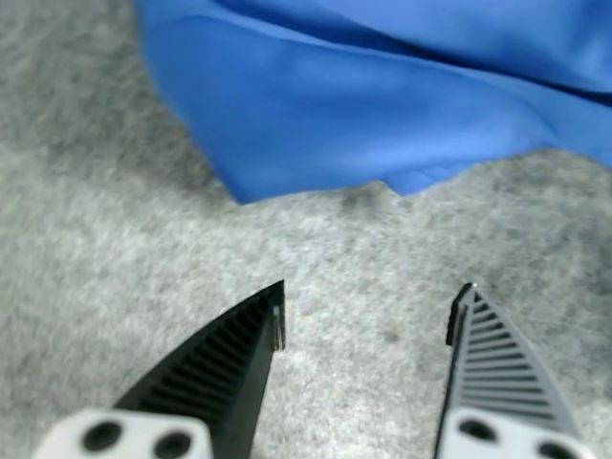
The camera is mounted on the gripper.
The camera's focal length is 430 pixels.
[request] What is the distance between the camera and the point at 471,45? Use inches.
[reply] Around 5 in.
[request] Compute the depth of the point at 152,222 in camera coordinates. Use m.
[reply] That's 0.15 m.
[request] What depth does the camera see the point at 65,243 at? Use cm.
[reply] 15 cm.
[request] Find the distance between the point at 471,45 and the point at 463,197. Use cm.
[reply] Best guess: 5 cm.
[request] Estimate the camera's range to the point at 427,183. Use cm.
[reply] 14 cm or so.
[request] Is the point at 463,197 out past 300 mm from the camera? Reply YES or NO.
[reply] NO
